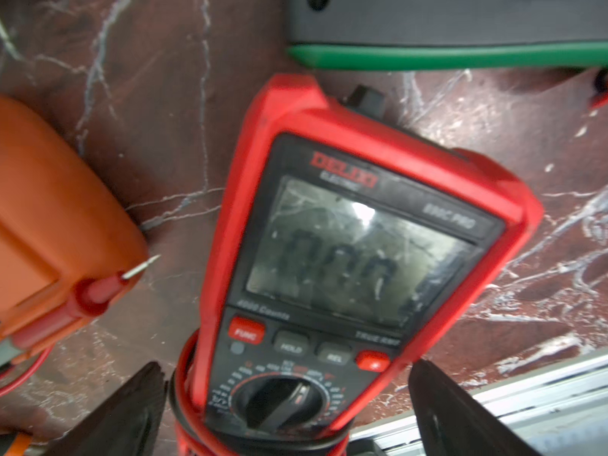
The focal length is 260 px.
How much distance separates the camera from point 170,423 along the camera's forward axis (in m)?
0.211

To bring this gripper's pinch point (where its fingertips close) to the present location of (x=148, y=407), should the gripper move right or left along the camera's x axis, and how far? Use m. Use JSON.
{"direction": "left", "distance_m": 0.046}

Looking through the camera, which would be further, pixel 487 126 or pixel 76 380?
pixel 76 380

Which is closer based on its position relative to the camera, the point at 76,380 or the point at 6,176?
the point at 6,176

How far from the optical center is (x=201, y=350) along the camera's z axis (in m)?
0.081

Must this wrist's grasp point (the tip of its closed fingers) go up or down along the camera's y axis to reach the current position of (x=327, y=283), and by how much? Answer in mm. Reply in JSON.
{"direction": "up", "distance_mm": 35}

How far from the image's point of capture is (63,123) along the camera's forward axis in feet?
0.303

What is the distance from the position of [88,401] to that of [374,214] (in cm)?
25.5

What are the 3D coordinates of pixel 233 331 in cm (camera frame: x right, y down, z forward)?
(-2.1, 2.9, 7.6)

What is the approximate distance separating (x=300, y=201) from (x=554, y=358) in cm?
24.2

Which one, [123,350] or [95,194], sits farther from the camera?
[123,350]

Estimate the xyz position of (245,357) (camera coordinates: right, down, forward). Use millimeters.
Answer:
(-19, 40, 83)

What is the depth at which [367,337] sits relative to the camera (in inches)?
3.23

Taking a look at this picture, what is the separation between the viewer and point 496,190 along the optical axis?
0.065 m

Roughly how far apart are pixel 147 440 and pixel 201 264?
0.225 ft

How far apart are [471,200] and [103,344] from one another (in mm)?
207

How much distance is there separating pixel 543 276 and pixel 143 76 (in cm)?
21.7

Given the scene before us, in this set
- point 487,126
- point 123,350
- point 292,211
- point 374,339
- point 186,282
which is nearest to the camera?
point 292,211

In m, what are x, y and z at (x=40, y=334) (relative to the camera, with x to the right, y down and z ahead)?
(-0.091, 0.034, 0.082)

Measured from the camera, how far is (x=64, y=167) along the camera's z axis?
87 millimetres

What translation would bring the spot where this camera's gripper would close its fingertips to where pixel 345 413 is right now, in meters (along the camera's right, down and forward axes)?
(0.022, 0.019, 0.007)

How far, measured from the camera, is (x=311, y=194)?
0.060 m

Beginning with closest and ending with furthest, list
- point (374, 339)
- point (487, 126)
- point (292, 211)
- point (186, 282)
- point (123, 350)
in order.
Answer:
point (292, 211), point (374, 339), point (487, 126), point (186, 282), point (123, 350)

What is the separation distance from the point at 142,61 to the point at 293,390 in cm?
12.0

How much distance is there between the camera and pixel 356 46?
0.218ft

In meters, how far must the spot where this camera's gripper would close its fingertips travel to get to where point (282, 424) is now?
0.021

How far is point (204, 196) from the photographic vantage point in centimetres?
11.2
